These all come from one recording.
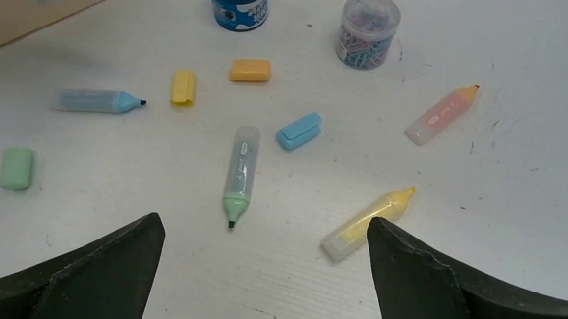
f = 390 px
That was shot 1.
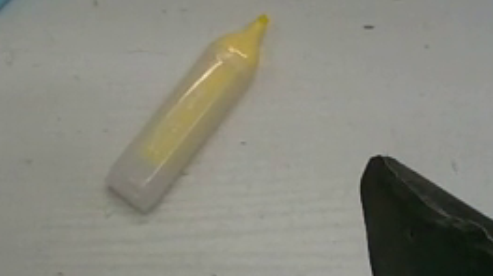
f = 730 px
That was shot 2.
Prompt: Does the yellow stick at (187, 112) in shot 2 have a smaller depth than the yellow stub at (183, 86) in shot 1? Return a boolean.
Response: True

